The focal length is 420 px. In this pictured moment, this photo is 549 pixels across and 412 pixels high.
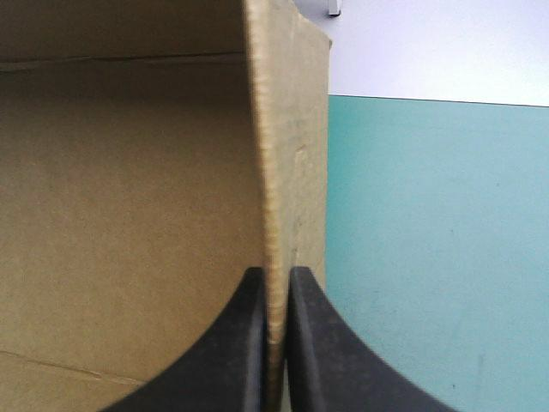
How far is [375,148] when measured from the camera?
0.592 meters

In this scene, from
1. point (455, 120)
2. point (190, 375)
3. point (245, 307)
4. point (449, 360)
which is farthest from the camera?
point (455, 120)

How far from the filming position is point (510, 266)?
46.2 cm

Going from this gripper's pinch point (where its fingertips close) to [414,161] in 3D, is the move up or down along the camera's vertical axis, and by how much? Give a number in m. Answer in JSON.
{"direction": "up", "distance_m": 0.064}

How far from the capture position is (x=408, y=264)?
1.602 feet

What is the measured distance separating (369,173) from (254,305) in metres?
0.496

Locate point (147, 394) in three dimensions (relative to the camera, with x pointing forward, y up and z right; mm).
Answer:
(62, -30, -18)

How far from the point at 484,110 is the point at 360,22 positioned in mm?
283

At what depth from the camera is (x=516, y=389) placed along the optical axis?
39.8 cm

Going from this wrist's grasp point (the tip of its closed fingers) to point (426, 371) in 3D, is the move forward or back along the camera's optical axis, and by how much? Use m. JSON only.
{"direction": "forward", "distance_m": 0.302}

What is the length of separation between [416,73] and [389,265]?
325mm

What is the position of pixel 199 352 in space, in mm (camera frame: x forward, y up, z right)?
(76, -30, -13)

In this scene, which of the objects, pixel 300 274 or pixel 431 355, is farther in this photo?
pixel 431 355

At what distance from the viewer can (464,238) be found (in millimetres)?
491

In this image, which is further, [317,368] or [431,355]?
[431,355]

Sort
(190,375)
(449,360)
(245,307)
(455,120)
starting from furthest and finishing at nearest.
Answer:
1. (455,120)
2. (449,360)
3. (245,307)
4. (190,375)

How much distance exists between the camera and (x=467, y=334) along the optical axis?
43.4 cm

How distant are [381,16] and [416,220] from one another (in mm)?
408

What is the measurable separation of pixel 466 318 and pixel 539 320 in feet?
0.220

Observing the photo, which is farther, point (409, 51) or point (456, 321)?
point (409, 51)

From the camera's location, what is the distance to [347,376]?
69 mm

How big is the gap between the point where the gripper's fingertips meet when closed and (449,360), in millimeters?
376

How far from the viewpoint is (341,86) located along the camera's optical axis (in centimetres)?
68.1

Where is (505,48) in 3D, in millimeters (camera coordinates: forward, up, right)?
(642, 207, 348)

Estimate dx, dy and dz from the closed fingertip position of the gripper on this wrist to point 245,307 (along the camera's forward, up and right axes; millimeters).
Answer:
(-29, 5, -7)

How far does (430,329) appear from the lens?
0.445 m

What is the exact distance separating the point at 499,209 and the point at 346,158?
0.652 feet
